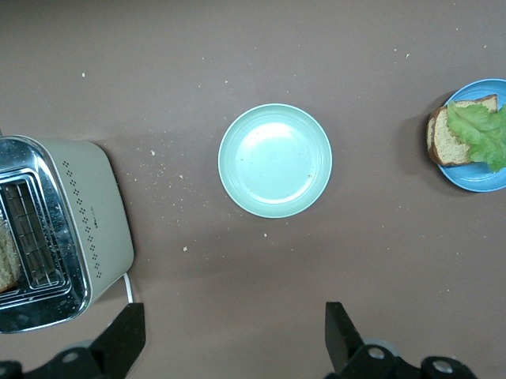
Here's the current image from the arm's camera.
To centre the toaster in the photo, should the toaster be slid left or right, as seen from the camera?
Right
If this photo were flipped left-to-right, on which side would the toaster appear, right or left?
Right
